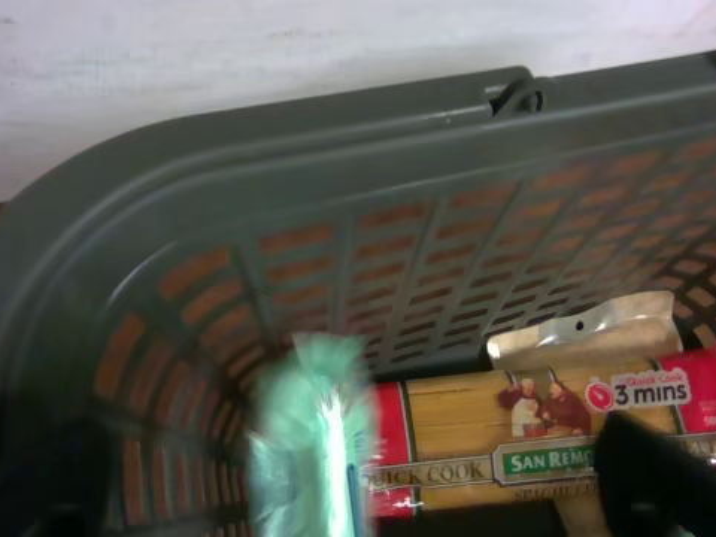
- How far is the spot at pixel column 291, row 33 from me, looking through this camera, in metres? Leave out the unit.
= 0.341
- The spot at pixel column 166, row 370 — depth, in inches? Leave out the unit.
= 7.1
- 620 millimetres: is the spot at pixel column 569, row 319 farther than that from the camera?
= No
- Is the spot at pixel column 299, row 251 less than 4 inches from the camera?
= No
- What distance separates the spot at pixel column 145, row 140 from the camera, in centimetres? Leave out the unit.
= 13.1
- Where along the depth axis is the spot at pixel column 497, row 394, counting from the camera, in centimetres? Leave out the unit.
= 32.3
